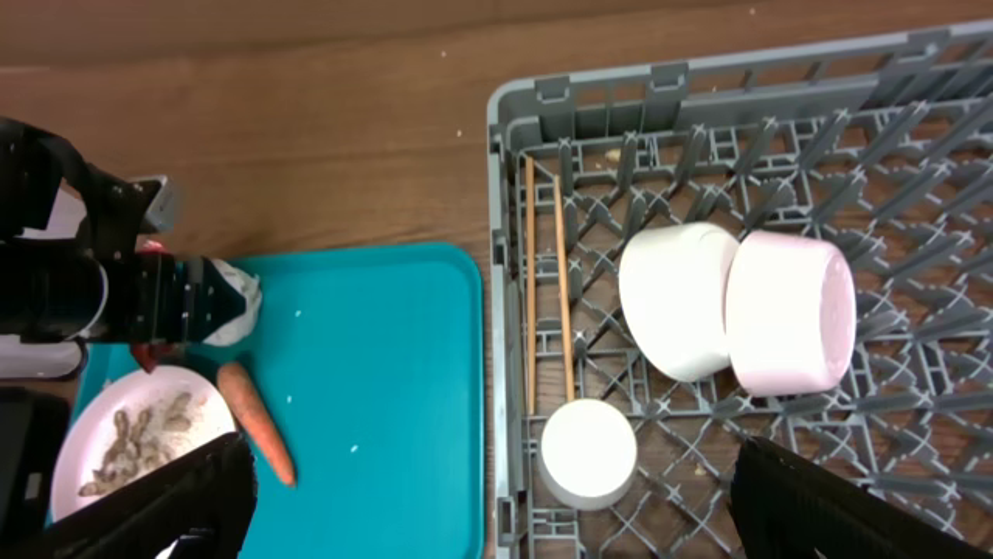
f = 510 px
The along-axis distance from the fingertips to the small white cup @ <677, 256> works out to 243 mm.
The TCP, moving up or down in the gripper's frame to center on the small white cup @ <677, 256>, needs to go 57 mm down.
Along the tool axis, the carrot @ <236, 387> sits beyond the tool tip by 302 mm.
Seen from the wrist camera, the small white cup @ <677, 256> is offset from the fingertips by 123 mm right.
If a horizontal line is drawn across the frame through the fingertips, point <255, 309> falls above it.
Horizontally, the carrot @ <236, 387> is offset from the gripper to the left.
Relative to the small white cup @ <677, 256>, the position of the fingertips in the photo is lower.
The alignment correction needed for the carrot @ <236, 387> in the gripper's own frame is 236 mm left and 211 mm down.
